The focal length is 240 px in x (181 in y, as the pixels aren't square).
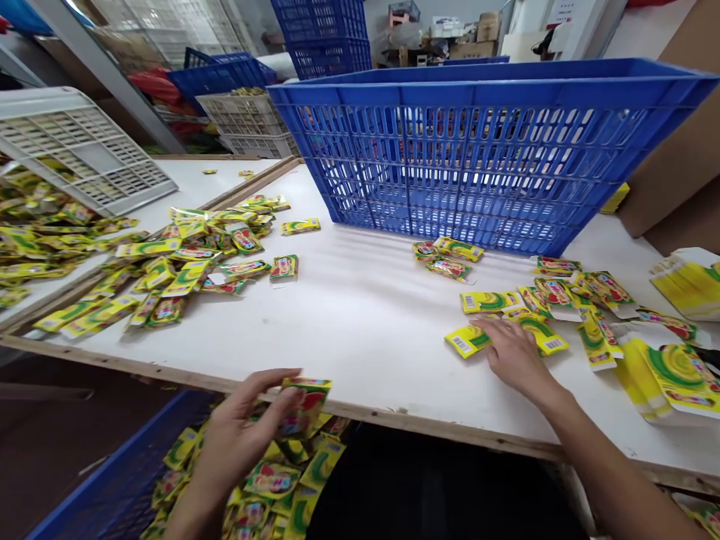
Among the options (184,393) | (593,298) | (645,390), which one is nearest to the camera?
(645,390)

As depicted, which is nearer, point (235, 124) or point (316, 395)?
point (316, 395)

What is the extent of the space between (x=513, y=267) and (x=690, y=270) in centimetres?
30.1

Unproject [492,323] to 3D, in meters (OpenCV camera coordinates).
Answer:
(0.206, 0.111, 0.346)

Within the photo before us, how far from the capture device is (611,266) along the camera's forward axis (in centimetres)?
47.9

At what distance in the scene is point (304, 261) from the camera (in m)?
0.66

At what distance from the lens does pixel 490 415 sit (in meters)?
0.33

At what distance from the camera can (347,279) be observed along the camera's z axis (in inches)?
22.83

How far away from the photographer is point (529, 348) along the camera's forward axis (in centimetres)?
29.8

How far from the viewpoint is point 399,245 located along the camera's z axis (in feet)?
2.12

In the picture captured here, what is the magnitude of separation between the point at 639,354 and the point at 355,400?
43.5cm

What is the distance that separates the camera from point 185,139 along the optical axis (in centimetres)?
273.9

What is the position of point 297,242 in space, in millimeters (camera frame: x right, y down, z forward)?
(-173, -104, 737)

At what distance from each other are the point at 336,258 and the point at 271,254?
0.19 m

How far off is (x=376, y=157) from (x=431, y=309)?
0.43 metres

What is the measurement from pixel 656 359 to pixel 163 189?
1.51 meters

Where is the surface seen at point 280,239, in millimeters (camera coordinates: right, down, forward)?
(-227, -118, 767)

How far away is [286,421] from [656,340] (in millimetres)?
544

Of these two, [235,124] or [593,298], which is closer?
[593,298]

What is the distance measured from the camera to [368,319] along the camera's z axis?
1.572 ft

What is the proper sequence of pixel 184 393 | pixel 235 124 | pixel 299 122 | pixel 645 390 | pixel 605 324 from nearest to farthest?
1. pixel 645 390
2. pixel 605 324
3. pixel 299 122
4. pixel 184 393
5. pixel 235 124

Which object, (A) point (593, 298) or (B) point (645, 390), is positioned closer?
(B) point (645, 390)

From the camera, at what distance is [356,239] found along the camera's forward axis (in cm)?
70.1
